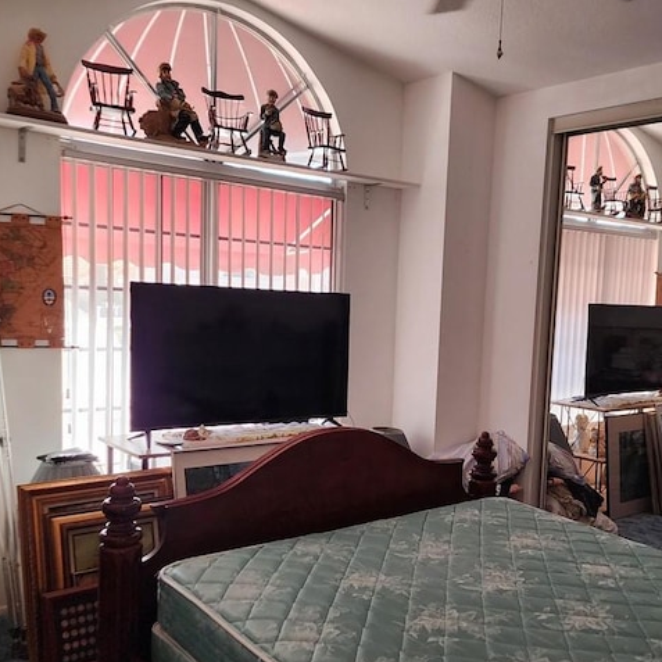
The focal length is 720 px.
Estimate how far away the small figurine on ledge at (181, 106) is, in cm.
334.2
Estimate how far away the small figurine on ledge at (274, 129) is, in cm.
368.0
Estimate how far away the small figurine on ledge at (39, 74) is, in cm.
289.6
